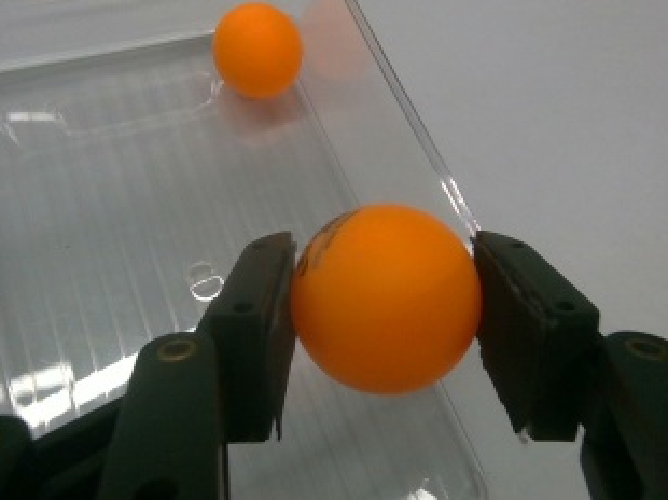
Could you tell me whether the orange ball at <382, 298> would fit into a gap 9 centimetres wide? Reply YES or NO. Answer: YES
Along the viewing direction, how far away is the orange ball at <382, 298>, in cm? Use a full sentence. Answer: The orange ball at <382, 298> sits 8.2 centimetres from the camera.
